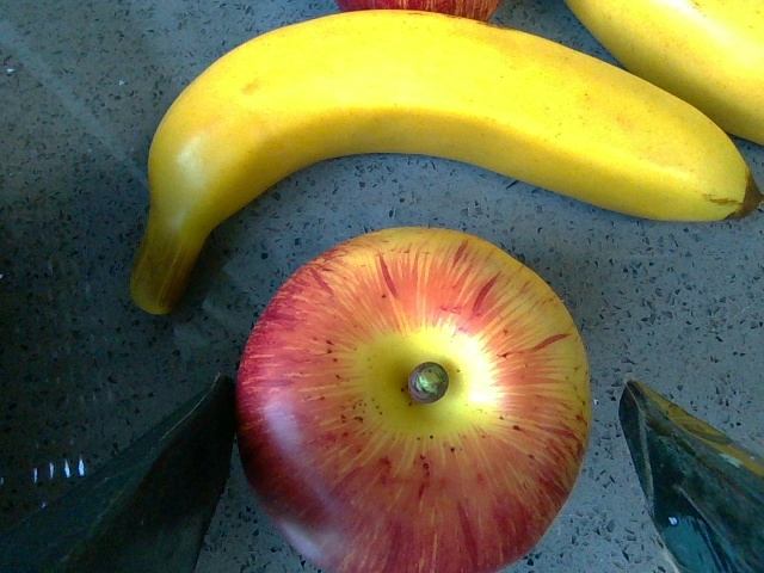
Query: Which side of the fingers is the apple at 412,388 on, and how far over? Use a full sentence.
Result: Measured left/right from the fingertips, the apple at 412,388 sits 0.3 centimetres to the left.
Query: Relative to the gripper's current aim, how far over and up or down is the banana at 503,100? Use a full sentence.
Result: To aim the arm at the banana at 503,100, jog it 2.5 centimetres to the right and 5.0 centimetres up.
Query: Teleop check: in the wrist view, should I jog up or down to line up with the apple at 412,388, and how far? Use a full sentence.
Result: In the end effector frame, the vertical misalignment between the approach axis and the apple at 412,388 is 1.3 centimetres up.
